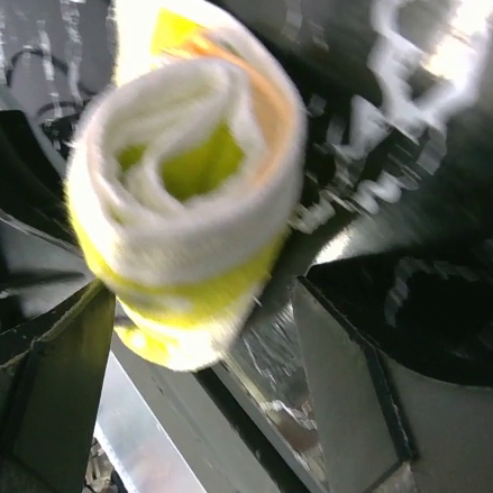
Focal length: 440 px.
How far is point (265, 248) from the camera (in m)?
0.120
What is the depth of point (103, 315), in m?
0.128
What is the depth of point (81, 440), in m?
0.105
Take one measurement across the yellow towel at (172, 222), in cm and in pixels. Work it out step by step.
True span ≈ 12.8 cm
Endpoints: (141, 355), (223, 11)
Span in pixels = √((223 − 141)² + (355 − 11)²) = 354 px
